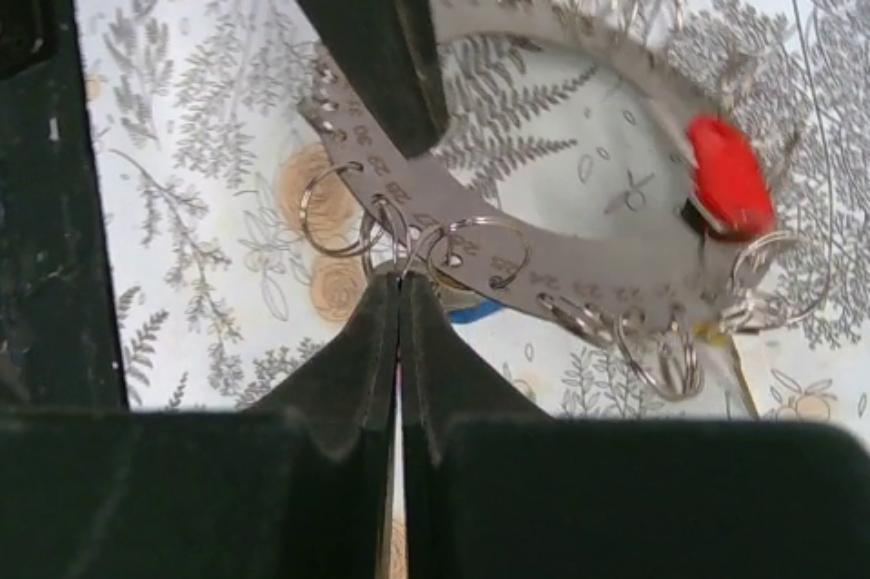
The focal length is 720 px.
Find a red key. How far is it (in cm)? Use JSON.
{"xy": [731, 191], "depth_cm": 22.0}
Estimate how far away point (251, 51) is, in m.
0.315
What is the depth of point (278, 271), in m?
0.299
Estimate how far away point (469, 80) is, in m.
0.276
